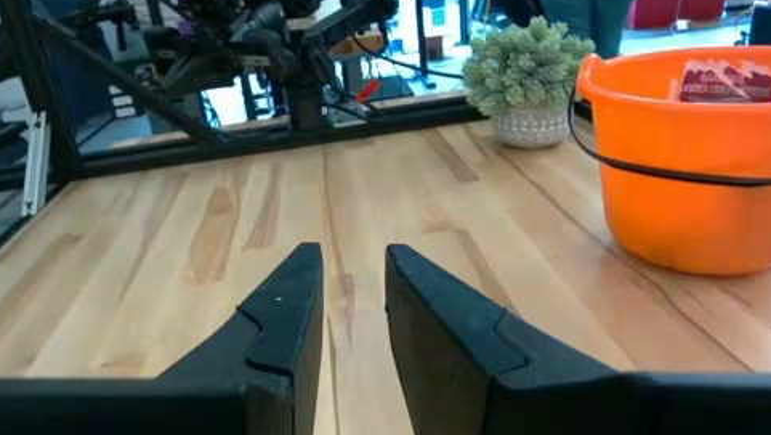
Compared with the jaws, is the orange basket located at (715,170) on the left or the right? right
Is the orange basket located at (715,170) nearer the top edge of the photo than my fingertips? yes
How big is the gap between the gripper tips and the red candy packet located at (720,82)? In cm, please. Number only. 43.6
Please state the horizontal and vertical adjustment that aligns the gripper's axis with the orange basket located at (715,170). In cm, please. right: 22.6, down: 4.4
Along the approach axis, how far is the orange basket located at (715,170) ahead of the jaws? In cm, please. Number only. 19.4
